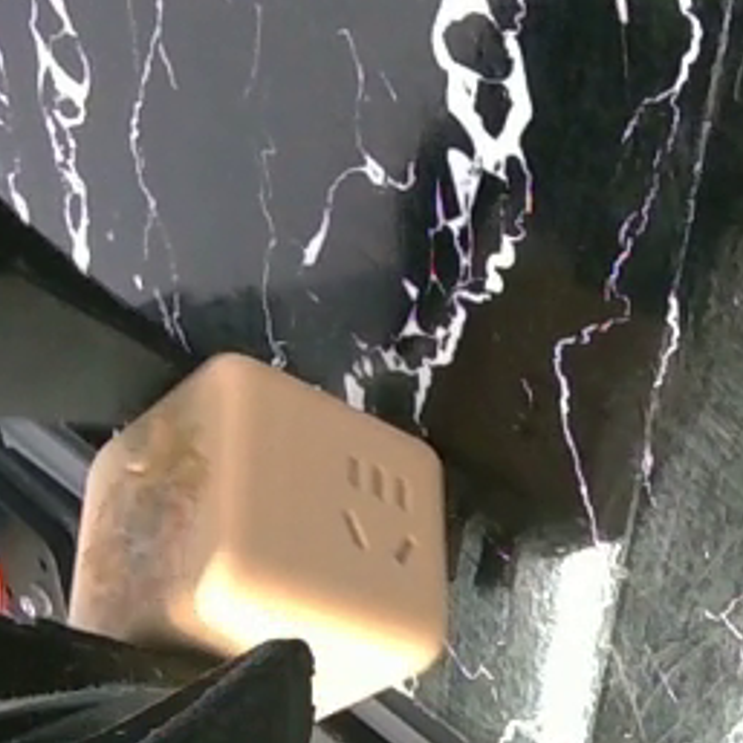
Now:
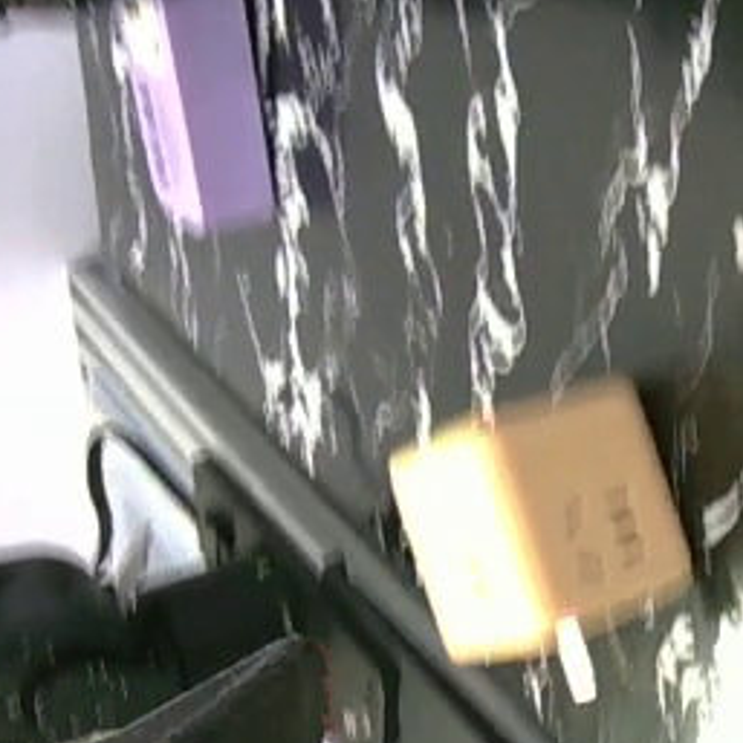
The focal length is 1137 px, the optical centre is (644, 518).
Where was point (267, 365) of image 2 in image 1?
out of view
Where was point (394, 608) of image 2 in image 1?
[51, 467]
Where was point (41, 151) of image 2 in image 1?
out of view
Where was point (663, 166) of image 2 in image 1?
out of view
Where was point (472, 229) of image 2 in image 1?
out of view
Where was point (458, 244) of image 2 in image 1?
out of view
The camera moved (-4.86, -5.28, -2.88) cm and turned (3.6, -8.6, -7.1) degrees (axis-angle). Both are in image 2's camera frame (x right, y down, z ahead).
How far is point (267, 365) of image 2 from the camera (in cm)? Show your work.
Match in image 1: out of view, so can't triangulate
Estimated depth ~ 50.9 cm
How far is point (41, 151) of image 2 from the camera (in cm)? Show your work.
Match in image 1: out of view, so can't triangulate
Estimated depth ~ 65.8 cm
